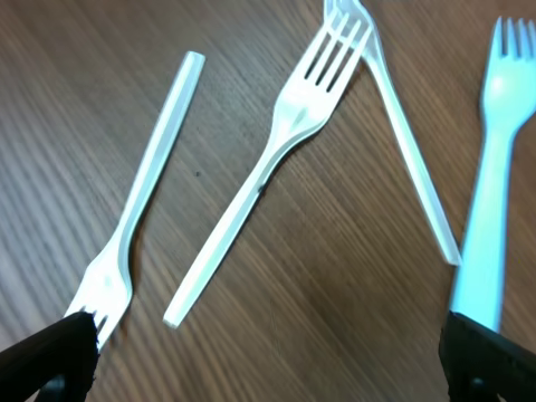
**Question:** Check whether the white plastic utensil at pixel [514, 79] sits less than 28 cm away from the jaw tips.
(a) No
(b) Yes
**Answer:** (b) Yes

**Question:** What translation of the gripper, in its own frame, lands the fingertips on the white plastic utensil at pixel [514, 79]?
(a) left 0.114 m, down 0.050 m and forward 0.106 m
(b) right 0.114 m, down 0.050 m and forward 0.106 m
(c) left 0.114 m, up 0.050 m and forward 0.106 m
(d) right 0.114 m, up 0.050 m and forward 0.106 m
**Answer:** (d) right 0.114 m, up 0.050 m and forward 0.106 m

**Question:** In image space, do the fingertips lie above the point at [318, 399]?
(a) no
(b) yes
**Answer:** (b) yes

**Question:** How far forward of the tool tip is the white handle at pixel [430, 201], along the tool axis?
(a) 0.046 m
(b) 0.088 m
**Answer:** (b) 0.088 m

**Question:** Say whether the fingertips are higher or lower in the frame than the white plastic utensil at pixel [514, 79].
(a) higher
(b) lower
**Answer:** (b) lower

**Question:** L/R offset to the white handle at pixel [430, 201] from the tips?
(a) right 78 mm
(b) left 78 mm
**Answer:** (a) right 78 mm

